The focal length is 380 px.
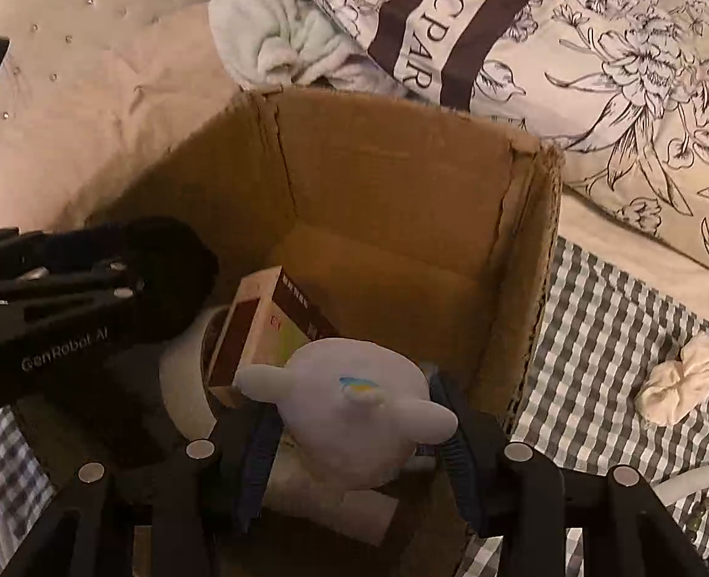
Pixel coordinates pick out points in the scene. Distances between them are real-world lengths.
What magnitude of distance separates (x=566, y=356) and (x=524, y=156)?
6.55 inches

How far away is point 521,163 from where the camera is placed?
0.678 feet

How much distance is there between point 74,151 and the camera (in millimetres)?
336

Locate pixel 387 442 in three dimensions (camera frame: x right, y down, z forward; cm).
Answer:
(0.8, 3.9, 9.2)

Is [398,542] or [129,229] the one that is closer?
[129,229]

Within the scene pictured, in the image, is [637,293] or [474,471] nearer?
[474,471]

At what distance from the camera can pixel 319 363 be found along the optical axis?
0.329 ft

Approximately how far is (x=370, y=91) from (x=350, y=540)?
52.7cm

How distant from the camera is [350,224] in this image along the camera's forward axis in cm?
33.5

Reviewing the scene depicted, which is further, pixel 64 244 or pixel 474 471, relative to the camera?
pixel 64 244

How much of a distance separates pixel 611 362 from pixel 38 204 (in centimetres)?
56.5

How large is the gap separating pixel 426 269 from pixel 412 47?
24.2 cm

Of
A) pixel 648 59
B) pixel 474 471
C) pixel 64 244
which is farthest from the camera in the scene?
pixel 648 59

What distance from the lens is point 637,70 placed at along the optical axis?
0.838ft

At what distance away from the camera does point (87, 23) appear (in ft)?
2.21

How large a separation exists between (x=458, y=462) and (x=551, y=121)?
0.35 metres

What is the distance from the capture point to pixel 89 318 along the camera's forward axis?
9.7cm

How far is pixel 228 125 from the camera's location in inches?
9.75

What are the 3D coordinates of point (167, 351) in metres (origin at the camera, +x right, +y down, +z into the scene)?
(-0.099, 0.033, 0.182)

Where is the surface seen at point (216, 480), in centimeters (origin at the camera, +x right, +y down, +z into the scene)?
(-2.9, 4.1, 7.0)

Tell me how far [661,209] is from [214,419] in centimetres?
42.8

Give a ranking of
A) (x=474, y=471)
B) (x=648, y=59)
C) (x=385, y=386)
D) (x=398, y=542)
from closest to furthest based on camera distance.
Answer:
(x=474, y=471) < (x=385, y=386) < (x=398, y=542) < (x=648, y=59)

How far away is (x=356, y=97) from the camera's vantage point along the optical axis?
23.4cm
